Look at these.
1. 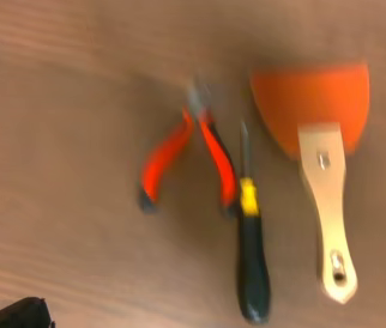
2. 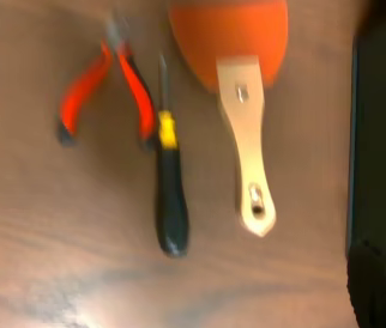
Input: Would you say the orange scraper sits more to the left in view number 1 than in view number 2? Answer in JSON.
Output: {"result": "no"}
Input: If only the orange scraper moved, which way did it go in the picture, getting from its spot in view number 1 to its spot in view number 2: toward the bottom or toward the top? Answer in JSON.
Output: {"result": "toward the top"}
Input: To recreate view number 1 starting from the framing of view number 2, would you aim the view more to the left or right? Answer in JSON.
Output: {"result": "left"}
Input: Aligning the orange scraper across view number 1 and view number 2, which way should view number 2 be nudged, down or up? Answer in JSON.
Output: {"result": "down"}
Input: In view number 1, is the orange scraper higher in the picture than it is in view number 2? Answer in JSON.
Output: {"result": "no"}
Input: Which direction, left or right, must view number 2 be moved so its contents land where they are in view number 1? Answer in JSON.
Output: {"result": "right"}
